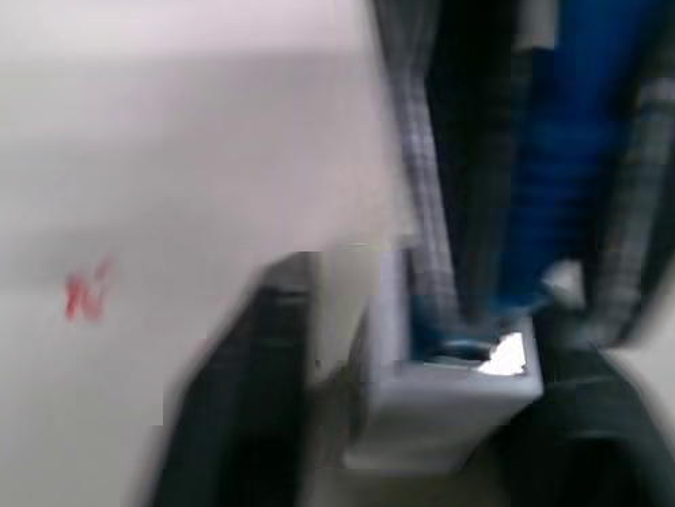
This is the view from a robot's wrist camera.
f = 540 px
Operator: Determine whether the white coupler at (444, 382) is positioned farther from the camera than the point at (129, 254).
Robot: nope
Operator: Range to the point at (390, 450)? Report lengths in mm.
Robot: The point at (390, 450) appears at a camera distance of 80mm.
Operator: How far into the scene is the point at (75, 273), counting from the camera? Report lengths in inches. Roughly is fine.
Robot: The point at (75, 273) lies at roughly 4in from the camera.
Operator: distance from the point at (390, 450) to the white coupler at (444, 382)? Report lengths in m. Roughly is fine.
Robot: The point at (390, 450) and the white coupler at (444, 382) are 0.02m apart.
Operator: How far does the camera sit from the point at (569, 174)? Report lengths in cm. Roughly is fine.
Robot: The point at (569, 174) sits 6cm from the camera.
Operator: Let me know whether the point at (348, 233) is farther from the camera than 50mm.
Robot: yep
